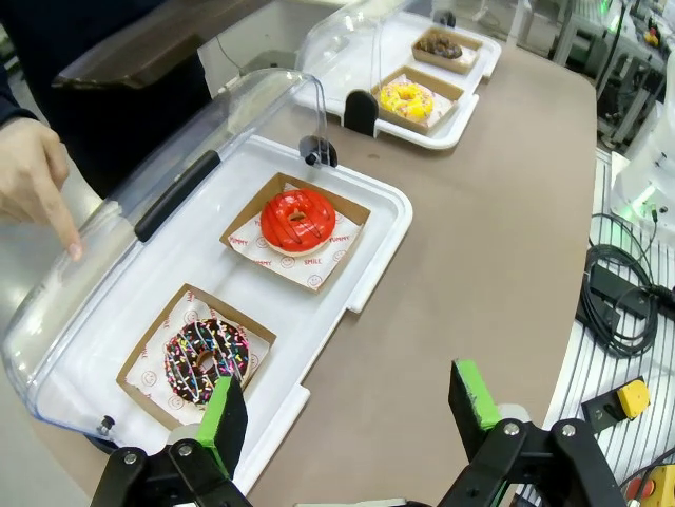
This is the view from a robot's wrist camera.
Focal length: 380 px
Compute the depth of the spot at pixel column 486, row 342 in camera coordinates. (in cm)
approximately 41.6 centimeters
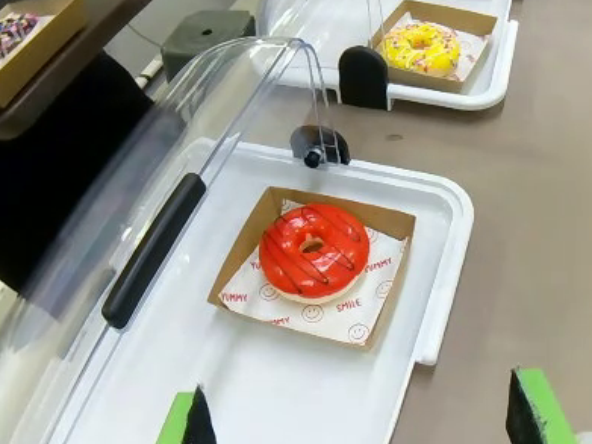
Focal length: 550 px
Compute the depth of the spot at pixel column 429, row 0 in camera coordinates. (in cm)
approximately 71.3 centimeters
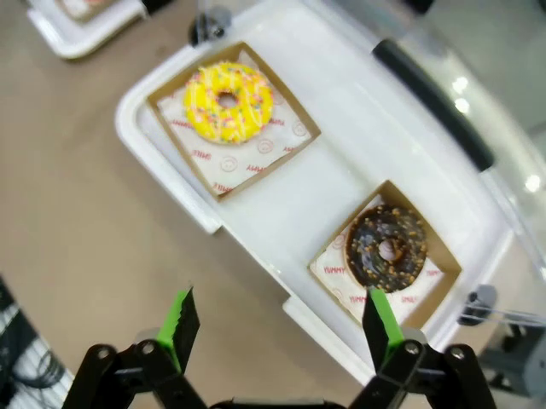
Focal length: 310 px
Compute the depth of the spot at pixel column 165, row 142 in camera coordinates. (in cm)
approximately 30.9 centimeters
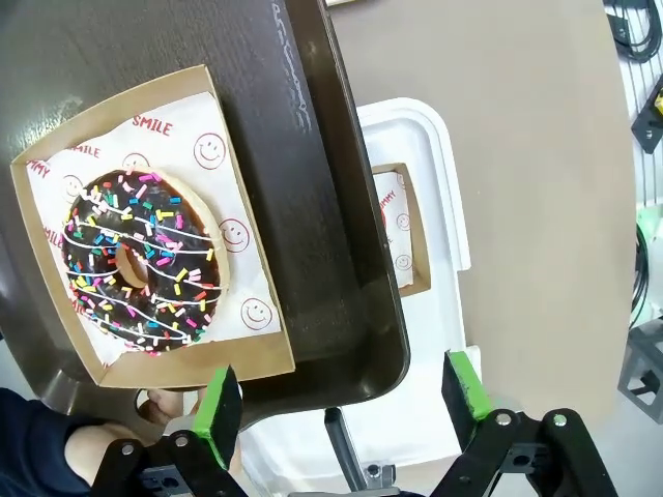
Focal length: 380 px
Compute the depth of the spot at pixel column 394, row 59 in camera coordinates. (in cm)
approximately 33.3 centimeters
